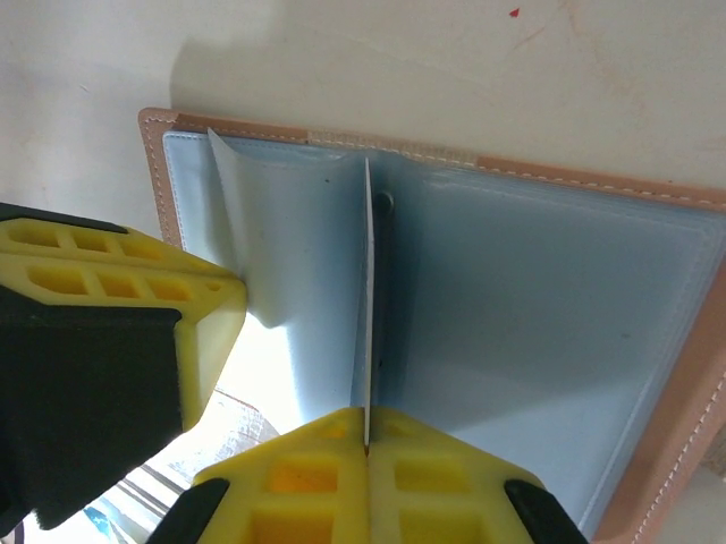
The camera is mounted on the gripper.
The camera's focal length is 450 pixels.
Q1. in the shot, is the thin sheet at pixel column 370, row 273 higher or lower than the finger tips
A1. higher

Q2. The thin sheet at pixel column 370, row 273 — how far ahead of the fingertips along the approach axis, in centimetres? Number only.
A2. 2.2

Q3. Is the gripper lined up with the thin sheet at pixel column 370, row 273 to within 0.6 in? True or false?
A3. false

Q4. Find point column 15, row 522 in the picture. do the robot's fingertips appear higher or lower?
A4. higher

